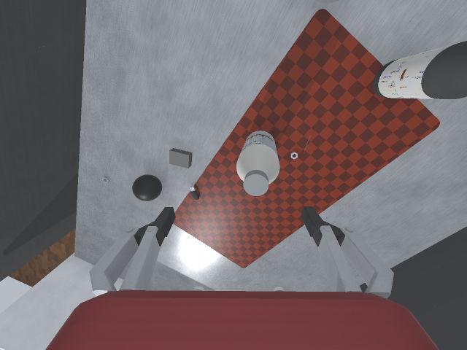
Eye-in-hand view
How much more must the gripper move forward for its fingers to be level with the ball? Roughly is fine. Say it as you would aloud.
two hundred eight millimetres
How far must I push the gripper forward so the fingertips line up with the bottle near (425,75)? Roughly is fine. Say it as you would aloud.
one hundred eleven millimetres
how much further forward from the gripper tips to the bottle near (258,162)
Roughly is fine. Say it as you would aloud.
eighty-seven millimetres
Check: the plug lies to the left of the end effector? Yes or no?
yes
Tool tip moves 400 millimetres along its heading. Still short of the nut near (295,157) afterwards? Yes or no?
no
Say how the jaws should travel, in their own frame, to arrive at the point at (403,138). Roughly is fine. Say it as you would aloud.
three hundred four millimetres right, seven millimetres up, one hundred ninety-two millimetres forward
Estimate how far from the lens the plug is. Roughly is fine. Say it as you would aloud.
four hundred twenty-one millimetres
